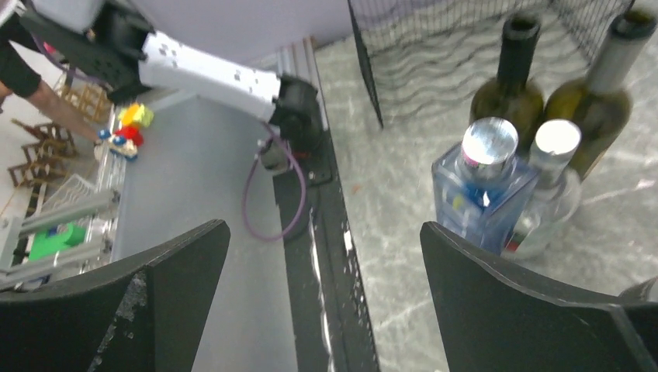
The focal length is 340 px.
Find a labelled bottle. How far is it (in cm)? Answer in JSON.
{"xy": [483, 177], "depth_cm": 23.4}
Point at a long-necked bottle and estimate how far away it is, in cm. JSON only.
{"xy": [590, 101], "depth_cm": 31.7}
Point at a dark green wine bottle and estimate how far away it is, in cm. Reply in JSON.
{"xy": [508, 98], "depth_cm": 34.1}
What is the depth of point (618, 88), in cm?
30.2
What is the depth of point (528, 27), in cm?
28.4
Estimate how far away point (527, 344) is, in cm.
6.6
